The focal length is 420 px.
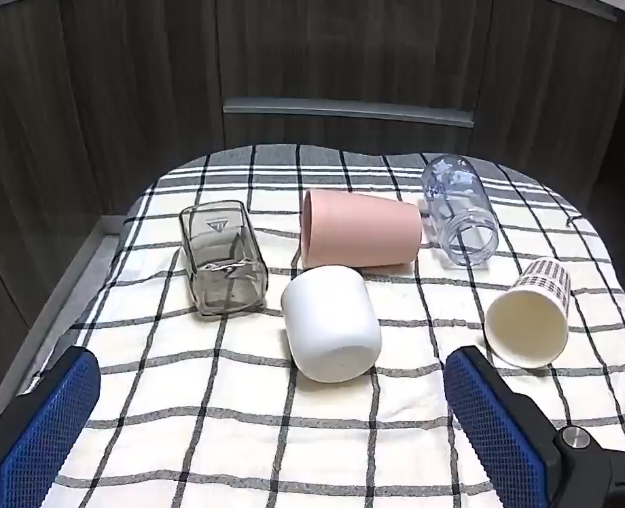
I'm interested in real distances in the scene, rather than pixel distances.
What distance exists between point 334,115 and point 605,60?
0.708m

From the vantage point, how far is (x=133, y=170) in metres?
0.991

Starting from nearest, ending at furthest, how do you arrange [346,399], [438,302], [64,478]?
1. [64,478]
2. [346,399]
3. [438,302]

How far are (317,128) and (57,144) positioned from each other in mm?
608

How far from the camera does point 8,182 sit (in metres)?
0.647

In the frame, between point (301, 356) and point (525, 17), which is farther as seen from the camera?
point (525, 17)

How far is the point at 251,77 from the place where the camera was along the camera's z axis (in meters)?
0.843

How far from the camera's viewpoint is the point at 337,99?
2.872ft

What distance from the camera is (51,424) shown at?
0.074 m

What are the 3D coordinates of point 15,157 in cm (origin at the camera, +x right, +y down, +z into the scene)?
(-58.7, -18.8, 65.9)

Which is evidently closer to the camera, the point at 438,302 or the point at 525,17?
the point at 438,302

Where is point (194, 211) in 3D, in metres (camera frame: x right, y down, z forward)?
(-0.106, -0.038, 0.364)

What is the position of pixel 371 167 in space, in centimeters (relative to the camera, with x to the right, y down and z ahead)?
(8.1, -11.7, 55.6)

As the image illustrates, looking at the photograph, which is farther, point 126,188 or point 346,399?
point 126,188

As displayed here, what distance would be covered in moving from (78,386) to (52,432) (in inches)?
0.66

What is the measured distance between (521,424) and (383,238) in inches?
11.78

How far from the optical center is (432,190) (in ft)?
1.392

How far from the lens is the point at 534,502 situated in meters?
0.061

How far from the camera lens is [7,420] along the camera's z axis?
6.5 centimetres

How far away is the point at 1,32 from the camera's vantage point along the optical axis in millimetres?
535

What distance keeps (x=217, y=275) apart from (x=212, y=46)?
2.213 feet

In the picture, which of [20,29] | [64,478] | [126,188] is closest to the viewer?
[64,478]

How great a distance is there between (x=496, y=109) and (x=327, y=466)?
0.889 metres
